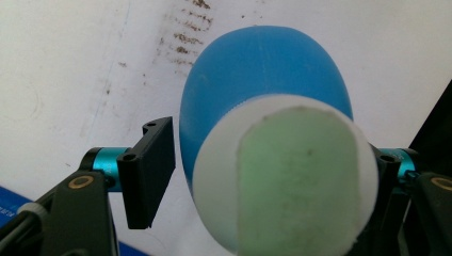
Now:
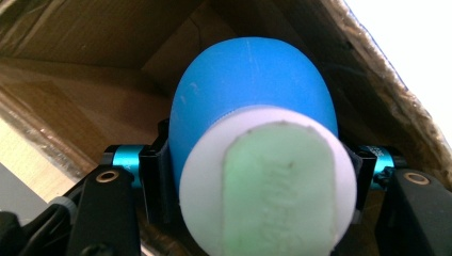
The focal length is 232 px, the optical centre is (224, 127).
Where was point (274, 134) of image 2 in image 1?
moved
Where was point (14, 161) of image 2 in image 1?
out of view
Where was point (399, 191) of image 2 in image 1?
on the gripper
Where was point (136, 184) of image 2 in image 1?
on the gripper
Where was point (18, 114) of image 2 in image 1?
out of view
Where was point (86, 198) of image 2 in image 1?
on the gripper
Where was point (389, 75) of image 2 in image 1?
moved
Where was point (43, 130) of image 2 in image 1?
out of view
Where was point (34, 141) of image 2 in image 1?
out of view
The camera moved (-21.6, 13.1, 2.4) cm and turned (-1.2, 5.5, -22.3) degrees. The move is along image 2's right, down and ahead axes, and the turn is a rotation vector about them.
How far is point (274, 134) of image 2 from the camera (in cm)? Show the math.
Same point in image 1: it moved, so can't triangulate
Depth ≈ 5.5 cm
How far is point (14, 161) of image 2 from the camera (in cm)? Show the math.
Same point in image 1: out of view, so can't triangulate
Depth ≈ 26.4 cm
